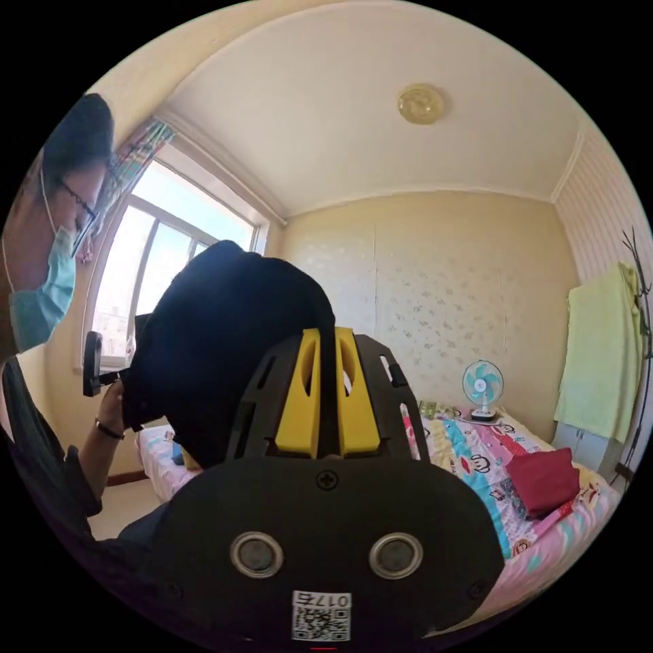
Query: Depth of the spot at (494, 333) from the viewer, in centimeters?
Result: 123.6 centimeters
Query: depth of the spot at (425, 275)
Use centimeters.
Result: 155.7 centimeters
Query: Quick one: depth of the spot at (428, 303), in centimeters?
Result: 152.9 centimeters
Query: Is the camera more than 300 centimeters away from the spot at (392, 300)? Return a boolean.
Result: false
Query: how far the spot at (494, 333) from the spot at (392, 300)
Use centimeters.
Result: 98.0 centimeters
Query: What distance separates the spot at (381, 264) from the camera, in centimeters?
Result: 175.5 centimeters
